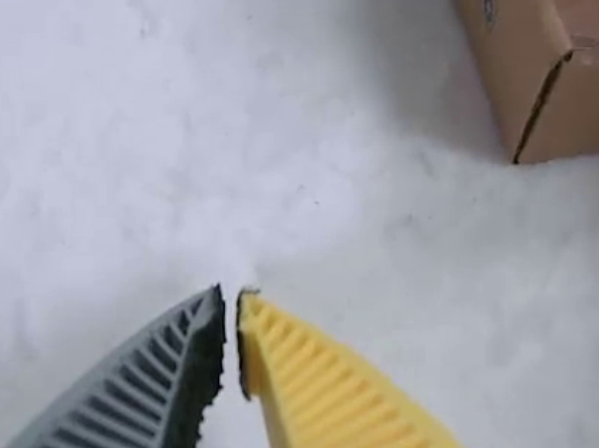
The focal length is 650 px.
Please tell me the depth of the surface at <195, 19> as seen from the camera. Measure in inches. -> 8.7
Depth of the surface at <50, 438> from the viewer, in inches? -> 3.5
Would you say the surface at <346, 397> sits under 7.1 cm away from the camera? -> No
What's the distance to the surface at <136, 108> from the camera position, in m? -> 0.208
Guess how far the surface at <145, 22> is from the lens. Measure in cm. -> 22.3
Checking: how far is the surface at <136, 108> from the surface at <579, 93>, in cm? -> 13.1
